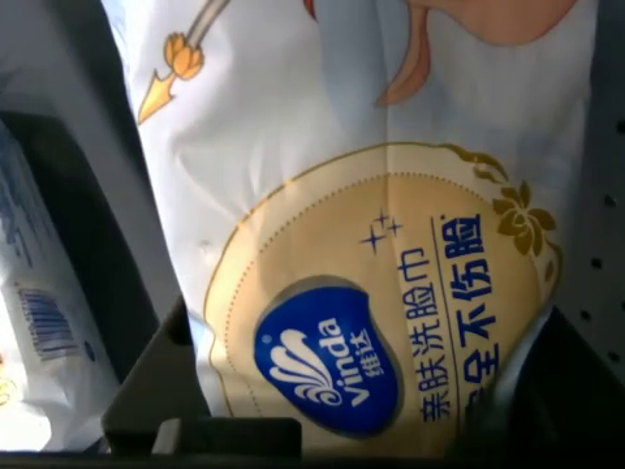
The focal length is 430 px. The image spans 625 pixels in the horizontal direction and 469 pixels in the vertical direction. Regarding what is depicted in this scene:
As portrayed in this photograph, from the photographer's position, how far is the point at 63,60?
0.955ft

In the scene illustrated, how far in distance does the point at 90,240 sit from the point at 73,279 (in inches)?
2.30

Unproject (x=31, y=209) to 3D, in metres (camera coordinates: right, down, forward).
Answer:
(-0.129, -0.012, 0.196)

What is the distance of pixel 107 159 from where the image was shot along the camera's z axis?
0.280 metres

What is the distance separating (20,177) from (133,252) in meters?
0.081

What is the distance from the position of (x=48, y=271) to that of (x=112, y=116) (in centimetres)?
14.5

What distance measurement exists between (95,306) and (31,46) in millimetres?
185

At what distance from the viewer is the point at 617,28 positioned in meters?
0.151

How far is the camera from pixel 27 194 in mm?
199

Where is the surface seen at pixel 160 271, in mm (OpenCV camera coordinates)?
(-95, 23, 268)

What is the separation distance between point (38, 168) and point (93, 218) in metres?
0.047

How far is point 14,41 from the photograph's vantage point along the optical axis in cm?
28.6

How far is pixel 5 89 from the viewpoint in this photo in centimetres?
27.8

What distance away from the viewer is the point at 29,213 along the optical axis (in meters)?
0.191

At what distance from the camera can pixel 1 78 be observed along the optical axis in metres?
0.279

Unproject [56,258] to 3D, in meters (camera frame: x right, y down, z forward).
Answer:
(-0.120, 0.011, 0.200)

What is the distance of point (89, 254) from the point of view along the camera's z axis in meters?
0.261

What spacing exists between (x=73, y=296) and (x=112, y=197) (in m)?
0.093
